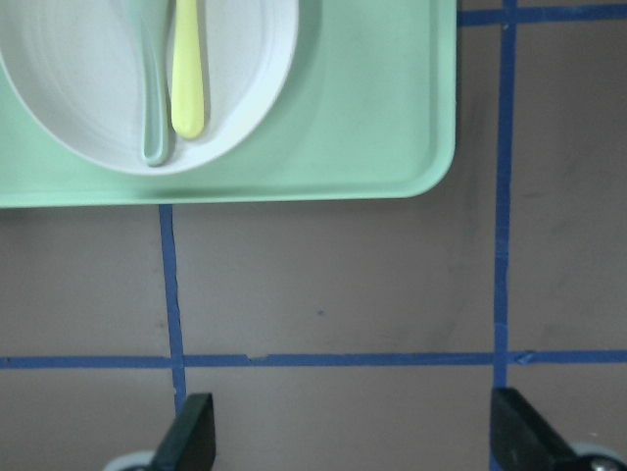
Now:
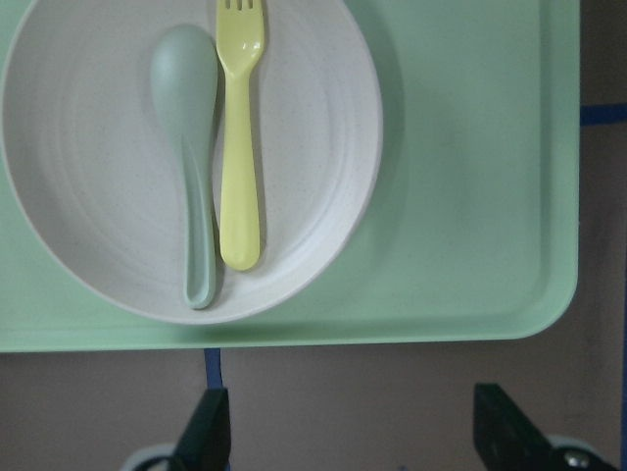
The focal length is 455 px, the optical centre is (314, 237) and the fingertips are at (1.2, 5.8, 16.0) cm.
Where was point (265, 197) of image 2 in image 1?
[208, 78]
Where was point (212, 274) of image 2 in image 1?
[165, 140]
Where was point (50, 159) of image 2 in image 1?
[32, 41]
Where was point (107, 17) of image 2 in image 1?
out of view
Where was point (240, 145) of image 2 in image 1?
[188, 32]
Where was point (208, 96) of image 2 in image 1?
out of view
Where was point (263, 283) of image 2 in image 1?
[205, 146]
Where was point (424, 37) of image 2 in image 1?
out of view
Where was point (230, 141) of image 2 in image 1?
[180, 28]
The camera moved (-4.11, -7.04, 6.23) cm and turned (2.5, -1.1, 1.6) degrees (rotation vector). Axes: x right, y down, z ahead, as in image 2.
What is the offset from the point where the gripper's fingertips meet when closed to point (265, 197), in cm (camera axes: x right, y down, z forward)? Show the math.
Match in image 1: (208, 78)
Lens distortion: small
With the camera's turn undone = (208, 78) rotated by (-2.5, 1.1, -1.6) degrees = (215, 103)
Disparity in y = 103 - 197 = -94 px
Pixels from centre = 103 - 237 = -134 px
Depth = (focal length * move down - pixels from centre * move ahead) / disparity = (455 * (-7.04) - (-134) * 6.23) / (-94) = (-3203.2 - (-834.82)) / (-94) = -2368.38 / (-94) = 25.2 cm
Right of the camera = (x - centre x) * depth / focal length = (265 - 314) * 25.2 / 455 = -2.7 cm
Down from the camera = (y - centre y) * depth / focal length = (197 - 237) * 25.2 / 455 = -2.2 cm
From the fingertips = (right, down, depth) - fingertips = (-2.7, -2.2, 25.2) - (1.2, 5.8, 16.0) = (-3.9, -8.0, 9.2) cm
Between the fingers? no
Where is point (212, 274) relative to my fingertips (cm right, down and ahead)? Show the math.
Match in image 1: (165, 140)
Lens distortion: small
With the camera's turn undone = (165, 140) rotated by (-2.5, 1.1, -1.6) degrees = (173, 165)
Disparity in y = 165 - 274 = -109 px
Pixels from centre = 165 - 237 = -72 px
Depth = (focal length * move down - pixels from centre * move ahead) / disparity = (455 * (-7.04) - (-72) * 6.23) / (-109) = (-3203.2 - (-448.56)) / (-109) = -2754.64 / (-109) = 25.3 cm
Right of the camera = (x - centre x) * depth / focal length = (212 - 314) * 25.3 / 455 = -5.7 cm
Down from the camera = (y - centre y) * depth / focal length = (274 - 237) * 25.3 / 455 = 2.1 cm
From the fingertips = (right, down, depth) - fingertips = (-5.7, 2.1, 25.3) - (1.2, 5.8, 16.0) = (-6.9, -3.7, 9.3) cm
Between the fingers? no
